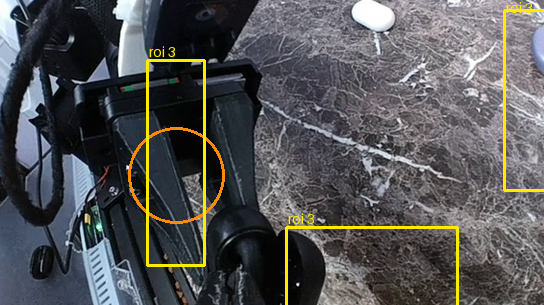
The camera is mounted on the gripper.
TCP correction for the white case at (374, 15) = right 18.2 cm, up 4.4 cm
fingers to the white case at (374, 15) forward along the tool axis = 32.9 cm
